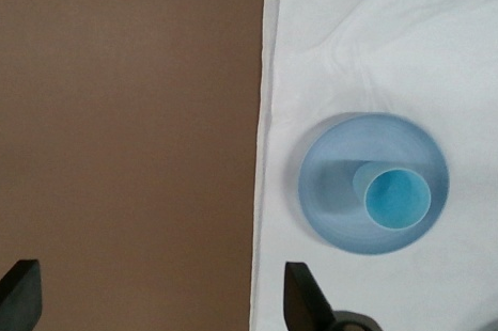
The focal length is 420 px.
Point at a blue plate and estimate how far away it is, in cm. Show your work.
Pixel: (352, 141)
Edge pixels: (298, 183), (448, 183)
Apparent size = 448 - 298 = 150 px
Physical size ~ 19.9 cm
Distance from the camera = focal length * physical size / apparent size = 420 * 19.9 / 150 = 55.7 cm
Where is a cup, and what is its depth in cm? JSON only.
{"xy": [394, 196], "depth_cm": 53.7}
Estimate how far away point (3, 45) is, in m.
0.605
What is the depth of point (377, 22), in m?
0.546
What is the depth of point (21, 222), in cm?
63.7
